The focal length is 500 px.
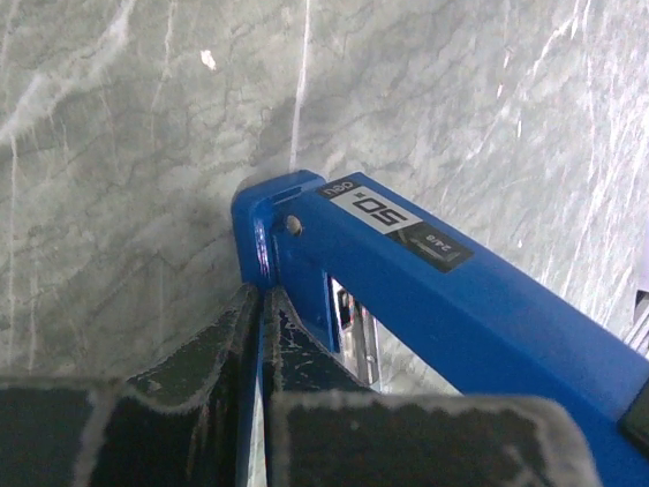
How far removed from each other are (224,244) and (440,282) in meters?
0.063

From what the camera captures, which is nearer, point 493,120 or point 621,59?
point 493,120

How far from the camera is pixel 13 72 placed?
0.315 feet

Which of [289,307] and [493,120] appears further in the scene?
[493,120]

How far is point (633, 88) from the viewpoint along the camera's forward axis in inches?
14.99

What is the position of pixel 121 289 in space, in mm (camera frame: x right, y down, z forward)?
(-52, 12, 124)

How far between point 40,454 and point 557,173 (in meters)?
0.327

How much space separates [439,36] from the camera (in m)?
0.197

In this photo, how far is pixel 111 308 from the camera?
4.84 inches

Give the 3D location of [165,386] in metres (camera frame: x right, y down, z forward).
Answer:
(-0.024, 0.021, 0.073)

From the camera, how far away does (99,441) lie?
0.101 ft

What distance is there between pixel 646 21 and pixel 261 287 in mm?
373

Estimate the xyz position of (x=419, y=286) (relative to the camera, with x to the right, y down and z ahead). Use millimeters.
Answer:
(22, 10, 118)

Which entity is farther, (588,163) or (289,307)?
(588,163)

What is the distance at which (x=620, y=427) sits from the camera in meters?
0.097

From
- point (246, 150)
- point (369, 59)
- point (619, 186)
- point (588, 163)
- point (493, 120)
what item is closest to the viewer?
point (246, 150)

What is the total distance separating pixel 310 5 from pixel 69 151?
0.084 meters

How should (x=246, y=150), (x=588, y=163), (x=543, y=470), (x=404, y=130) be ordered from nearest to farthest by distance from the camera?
(x=543, y=470), (x=246, y=150), (x=404, y=130), (x=588, y=163)

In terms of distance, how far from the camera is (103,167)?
113mm

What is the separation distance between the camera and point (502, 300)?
117 millimetres

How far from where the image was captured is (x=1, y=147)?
97mm

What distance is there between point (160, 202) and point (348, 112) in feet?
0.245

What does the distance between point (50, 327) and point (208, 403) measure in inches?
2.83
